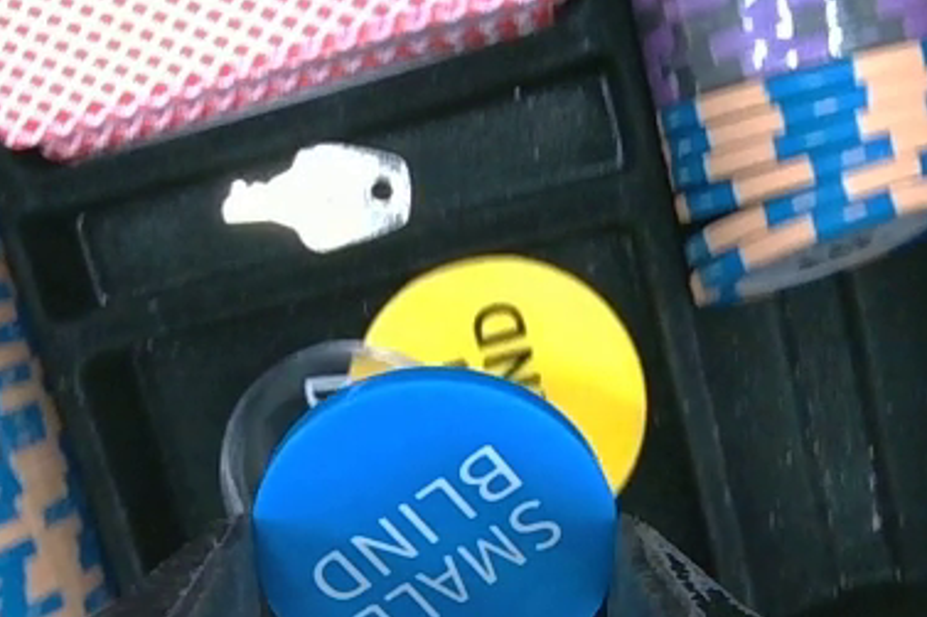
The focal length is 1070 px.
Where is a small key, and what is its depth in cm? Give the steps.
Position in the image: (313, 192)
Edge pixels: (224, 197), (409, 197)
Span in pixels = 409 - 224 = 185 px
True span ~ 3.1 cm
Distance from the camera = focal length * true span / span in pixels = 1070 * 3.1 / 185 = 17.9 cm
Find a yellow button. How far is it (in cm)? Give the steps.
Position in the image: (539, 340)
Edge pixels: (418, 278), (647, 413)
Span in pixels = sqrt((647 - 418)**2 + (413 - 278)**2) = 266 px
True span ~ 4.4 cm
Distance from the camera = focal length * true span / span in pixels = 1070 * 4.4 / 266 = 17.7 cm
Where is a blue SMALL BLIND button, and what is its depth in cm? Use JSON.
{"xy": [436, 527], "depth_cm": 14.3}
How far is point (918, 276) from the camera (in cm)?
16.6
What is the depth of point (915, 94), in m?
0.133
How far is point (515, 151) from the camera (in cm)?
17.6
